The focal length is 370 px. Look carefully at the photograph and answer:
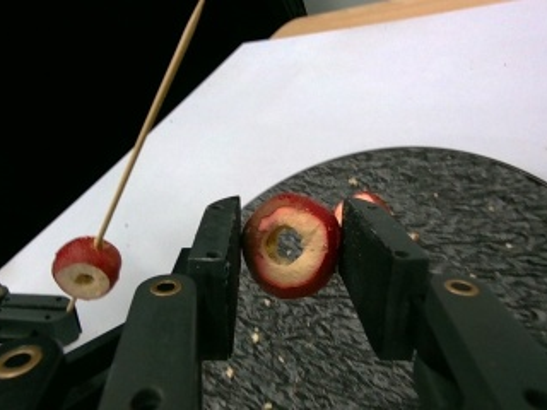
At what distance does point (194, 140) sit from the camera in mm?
431

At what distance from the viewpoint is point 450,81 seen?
27.3 centimetres

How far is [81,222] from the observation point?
428 millimetres

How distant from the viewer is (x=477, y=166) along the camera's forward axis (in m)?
0.18

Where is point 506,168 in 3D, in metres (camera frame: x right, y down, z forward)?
(0.107, -0.017, 0.173)

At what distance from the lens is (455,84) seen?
268 millimetres

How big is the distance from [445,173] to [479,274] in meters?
0.06

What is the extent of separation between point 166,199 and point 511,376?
345mm

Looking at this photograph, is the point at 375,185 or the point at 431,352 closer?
the point at 431,352

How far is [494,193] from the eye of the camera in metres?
0.17

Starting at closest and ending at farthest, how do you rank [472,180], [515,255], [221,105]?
[515,255] < [472,180] < [221,105]

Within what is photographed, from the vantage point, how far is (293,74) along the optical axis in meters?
0.42

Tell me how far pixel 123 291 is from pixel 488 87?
0.30 meters

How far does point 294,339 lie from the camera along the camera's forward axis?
18.1 cm

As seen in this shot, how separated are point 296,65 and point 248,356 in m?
0.34

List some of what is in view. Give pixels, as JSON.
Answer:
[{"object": "cored red fruit ring", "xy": [291, 246]}]

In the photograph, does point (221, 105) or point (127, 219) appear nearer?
point (127, 219)

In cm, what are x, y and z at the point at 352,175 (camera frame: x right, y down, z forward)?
(4.8, -1.8, 22.6)
